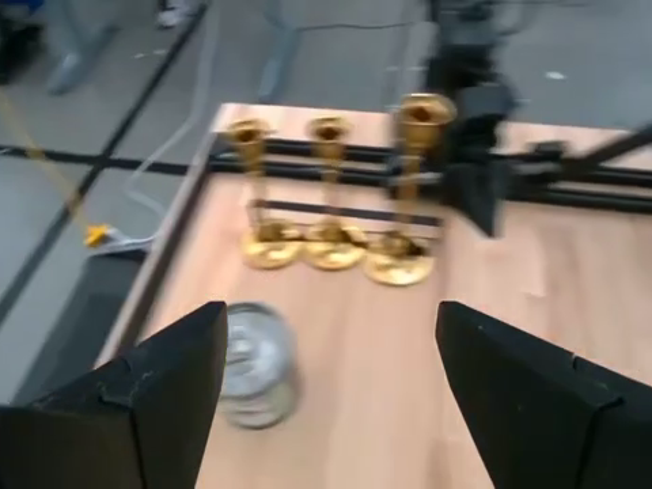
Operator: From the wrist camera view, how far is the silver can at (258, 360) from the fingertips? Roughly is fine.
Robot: It's 9 inches.
